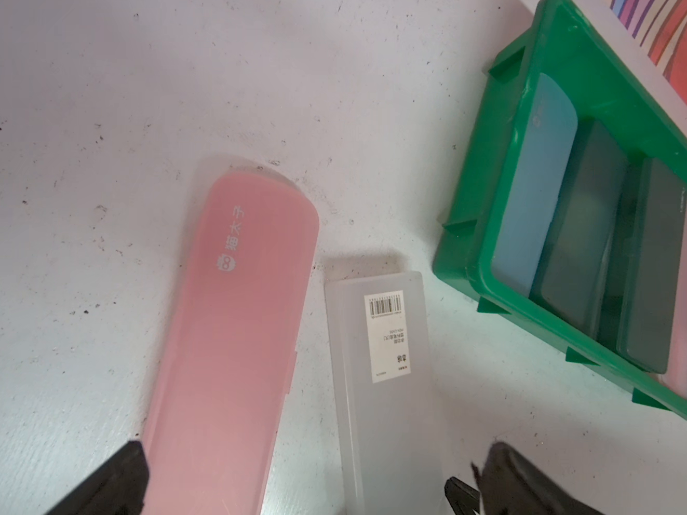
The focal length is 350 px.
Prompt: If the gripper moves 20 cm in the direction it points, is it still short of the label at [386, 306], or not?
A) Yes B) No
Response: B

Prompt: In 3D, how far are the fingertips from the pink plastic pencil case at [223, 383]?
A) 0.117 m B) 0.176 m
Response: A

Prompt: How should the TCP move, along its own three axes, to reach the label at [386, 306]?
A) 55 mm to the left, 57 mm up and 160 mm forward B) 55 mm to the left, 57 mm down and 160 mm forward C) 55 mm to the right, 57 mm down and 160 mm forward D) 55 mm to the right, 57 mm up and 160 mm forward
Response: C

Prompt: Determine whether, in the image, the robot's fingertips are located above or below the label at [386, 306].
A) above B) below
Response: B

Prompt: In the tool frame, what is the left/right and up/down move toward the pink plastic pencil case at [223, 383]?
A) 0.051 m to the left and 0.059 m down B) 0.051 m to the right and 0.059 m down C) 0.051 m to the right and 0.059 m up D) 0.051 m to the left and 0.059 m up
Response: A

